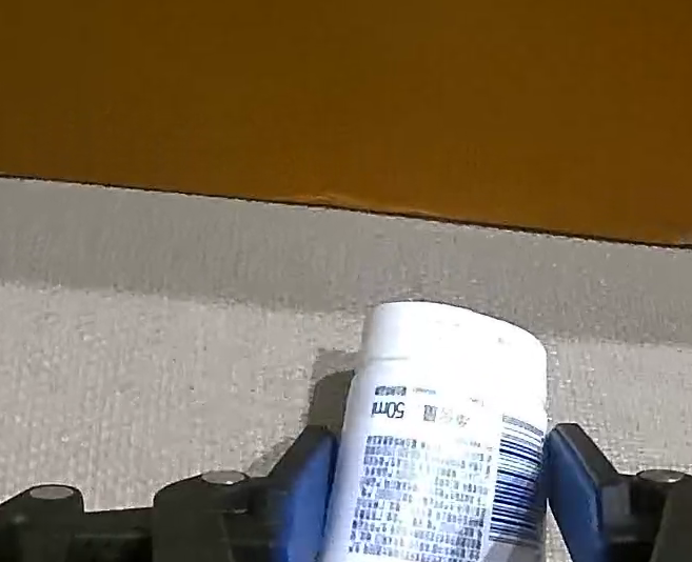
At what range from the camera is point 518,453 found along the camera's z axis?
13.5 centimetres

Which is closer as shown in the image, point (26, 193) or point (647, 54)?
point (647, 54)

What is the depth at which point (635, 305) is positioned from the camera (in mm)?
201

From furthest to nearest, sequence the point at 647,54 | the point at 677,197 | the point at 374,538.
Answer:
the point at 677,197 > the point at 647,54 > the point at 374,538

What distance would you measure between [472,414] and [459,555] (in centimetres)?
2.5

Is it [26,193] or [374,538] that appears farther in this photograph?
[26,193]

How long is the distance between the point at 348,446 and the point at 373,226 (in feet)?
0.27

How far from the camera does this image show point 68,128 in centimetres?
19.0

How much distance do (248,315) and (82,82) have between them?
0.07 meters

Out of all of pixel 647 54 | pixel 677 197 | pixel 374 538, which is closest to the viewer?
pixel 374 538

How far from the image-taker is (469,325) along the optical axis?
145mm

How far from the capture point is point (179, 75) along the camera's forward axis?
0.578 ft

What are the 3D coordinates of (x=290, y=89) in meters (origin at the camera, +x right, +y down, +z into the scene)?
(-0.014, -0.044, 0.179)

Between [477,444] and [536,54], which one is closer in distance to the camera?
[477,444]

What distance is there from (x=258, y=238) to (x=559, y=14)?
3.64 inches

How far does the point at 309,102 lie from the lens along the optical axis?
0.18 m

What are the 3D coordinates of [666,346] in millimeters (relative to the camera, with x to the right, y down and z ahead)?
(84, 18, 194)

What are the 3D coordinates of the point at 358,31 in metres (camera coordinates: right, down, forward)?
(0.002, -0.054, 0.165)

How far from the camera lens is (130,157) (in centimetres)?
19.7

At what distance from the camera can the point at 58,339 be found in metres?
0.17

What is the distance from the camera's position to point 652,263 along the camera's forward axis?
21.2 cm

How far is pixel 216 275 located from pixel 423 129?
0.202 feet

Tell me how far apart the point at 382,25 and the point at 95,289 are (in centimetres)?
9.1
